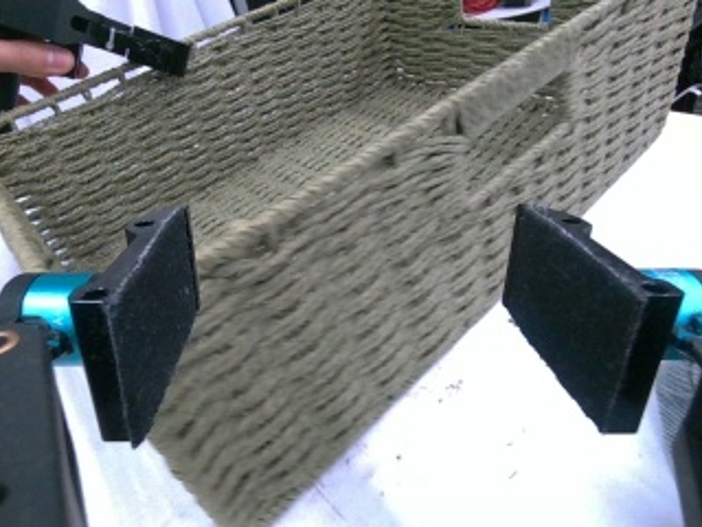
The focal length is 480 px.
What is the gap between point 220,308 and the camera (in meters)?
0.14

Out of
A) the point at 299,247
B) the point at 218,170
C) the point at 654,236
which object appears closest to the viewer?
the point at 299,247

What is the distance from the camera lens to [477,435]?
0.20m

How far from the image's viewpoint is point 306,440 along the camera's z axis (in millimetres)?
178

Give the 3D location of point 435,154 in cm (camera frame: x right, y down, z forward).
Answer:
(2.9, -3.8, 17.0)

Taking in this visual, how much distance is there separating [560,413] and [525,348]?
36mm

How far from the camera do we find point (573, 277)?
0.10 metres

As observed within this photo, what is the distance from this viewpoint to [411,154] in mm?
163

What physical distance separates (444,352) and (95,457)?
17.6 cm

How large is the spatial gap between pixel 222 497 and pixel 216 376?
45 millimetres

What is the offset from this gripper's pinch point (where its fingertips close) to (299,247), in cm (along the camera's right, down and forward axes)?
(-1.6, -1.2, 3.5)

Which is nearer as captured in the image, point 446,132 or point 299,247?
point 299,247

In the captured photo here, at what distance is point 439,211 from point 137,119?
245 millimetres

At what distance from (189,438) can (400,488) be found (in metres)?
0.09

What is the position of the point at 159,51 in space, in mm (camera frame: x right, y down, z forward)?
(-129, -143, 310)

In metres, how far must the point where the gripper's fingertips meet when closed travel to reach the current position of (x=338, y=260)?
0.05

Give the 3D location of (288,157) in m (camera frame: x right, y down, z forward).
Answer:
(-0.052, -0.088, 0.390)

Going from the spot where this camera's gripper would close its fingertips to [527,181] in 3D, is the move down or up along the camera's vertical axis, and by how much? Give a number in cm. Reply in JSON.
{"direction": "up", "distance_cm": 4.3}

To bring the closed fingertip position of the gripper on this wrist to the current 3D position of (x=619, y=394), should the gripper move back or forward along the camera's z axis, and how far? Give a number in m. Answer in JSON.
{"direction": "back", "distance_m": 0.029}

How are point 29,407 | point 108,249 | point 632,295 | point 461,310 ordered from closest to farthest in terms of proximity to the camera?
point 29,407
point 632,295
point 461,310
point 108,249

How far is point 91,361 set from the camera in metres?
0.07

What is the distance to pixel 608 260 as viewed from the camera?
88 mm

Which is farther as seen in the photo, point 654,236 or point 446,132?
point 654,236

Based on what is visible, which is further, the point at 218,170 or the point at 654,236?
the point at 218,170

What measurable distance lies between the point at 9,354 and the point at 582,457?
200 millimetres

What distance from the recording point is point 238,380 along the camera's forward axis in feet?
0.49

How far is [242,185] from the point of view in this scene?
1.214ft
